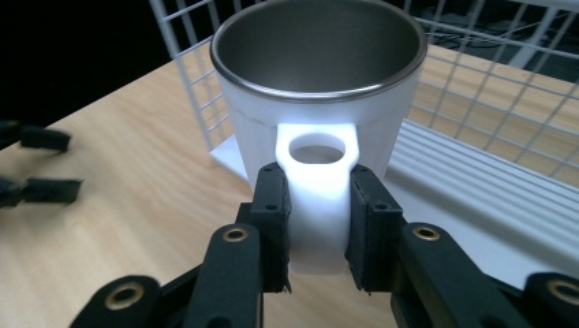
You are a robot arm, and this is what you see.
[INFO] the surface at (347,155) camera range: 8.9 centimeters
[INFO] distance between the surface at (552,130) and the surface at (52,167): 52.4 centimeters
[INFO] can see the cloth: N
